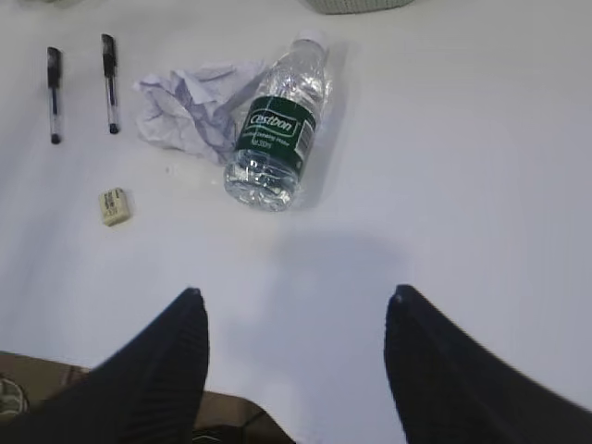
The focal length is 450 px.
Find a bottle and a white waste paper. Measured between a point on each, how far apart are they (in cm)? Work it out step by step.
Bottle: pixel (264, 170), depth ≈ 35.4 cm
White waste paper: pixel (188, 116), depth ≈ 37.1 cm
Gap in the image plane ≈ 7.8 cm
Depth gap = 37.1 - 35.4 = 1.7 cm
Distance = √(gap in the image plane² + depth gap²) = √(7.8² + 1.7²) = 8.0 cm
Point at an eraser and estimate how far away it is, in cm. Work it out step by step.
Position in the image: (114, 201)
Opposite edges: (101, 210), (127, 203)
Span in the image = √((127 - 101)² + (210 - 203)²) = 27 px
True span ≈ 2.4 cm
Distance = focal length × true span / span in the image = 450 × 2.4 / 27 = 40.0 cm
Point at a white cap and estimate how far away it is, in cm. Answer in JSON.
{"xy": [315, 36], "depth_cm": 41.9}
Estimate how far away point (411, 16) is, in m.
0.455
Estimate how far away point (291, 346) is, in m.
0.344
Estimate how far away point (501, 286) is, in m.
0.326
